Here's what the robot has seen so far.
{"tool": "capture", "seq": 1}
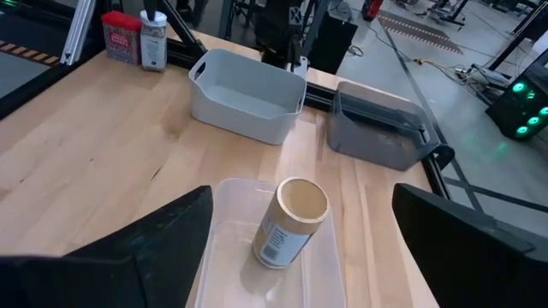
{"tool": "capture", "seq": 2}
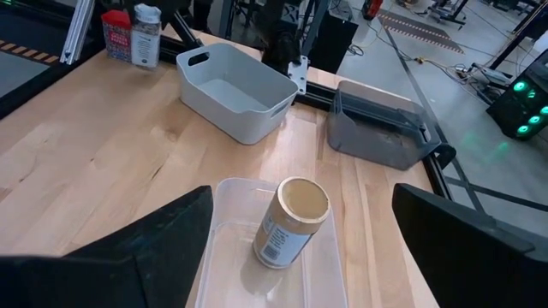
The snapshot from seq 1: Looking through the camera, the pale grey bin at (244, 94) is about 591 mm away.
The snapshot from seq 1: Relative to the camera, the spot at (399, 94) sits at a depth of 3014 mm.
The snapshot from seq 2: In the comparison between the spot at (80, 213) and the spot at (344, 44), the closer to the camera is the spot at (80, 213).
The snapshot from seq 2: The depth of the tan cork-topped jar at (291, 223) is 273 mm.
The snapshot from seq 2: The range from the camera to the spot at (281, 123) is 560 mm.
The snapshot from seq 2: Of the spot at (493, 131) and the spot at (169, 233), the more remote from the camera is the spot at (493, 131).
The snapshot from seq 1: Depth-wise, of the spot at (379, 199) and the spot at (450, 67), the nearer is the spot at (379, 199).
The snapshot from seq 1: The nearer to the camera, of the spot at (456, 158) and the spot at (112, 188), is the spot at (112, 188).
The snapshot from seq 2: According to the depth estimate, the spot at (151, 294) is 63 mm from the camera.
